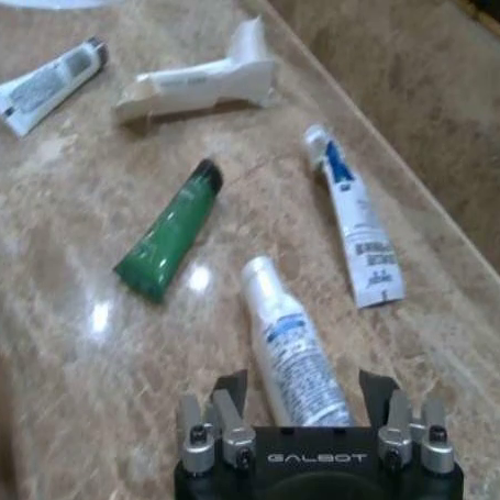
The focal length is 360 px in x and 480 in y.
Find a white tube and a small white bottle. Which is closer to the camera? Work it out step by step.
White tube: pixel (23, 101), depth ≈ 29.8 cm
Small white bottle: pixel (303, 392), depth ≈ 19.8 cm
Comparison: 19.8 < 29.8
Answer: small white bottle
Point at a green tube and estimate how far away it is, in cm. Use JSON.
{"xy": [147, 268], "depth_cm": 24.2}
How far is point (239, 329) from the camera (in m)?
0.251
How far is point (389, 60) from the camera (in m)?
0.390
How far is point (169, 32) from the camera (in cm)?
44.1
